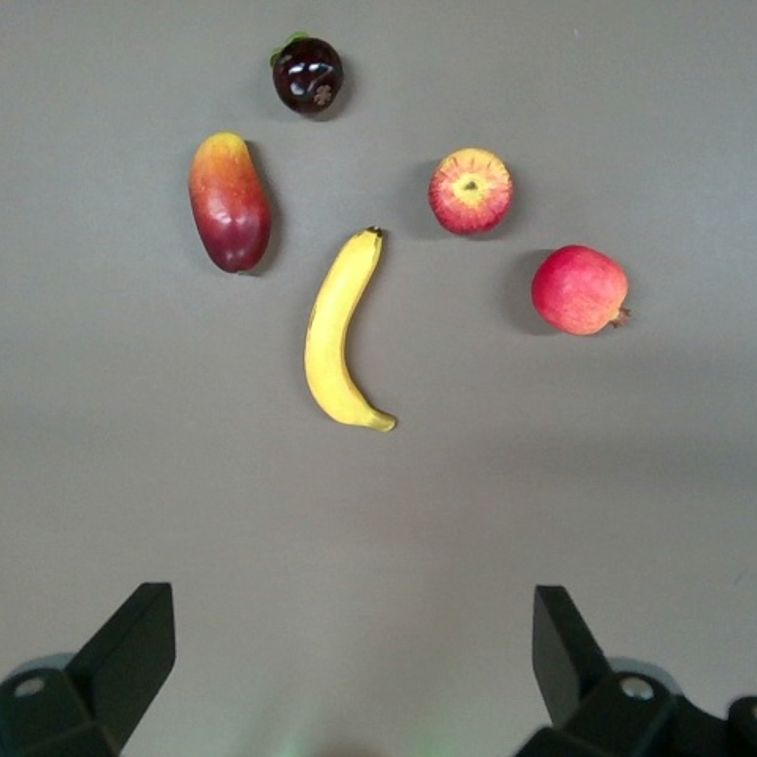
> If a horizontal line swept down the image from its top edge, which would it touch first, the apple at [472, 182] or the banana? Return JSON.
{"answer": "the apple"}
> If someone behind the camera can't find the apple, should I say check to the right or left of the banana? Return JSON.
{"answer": "right"}
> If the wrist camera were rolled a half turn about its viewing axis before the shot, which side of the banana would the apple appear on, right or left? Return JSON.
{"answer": "left"}
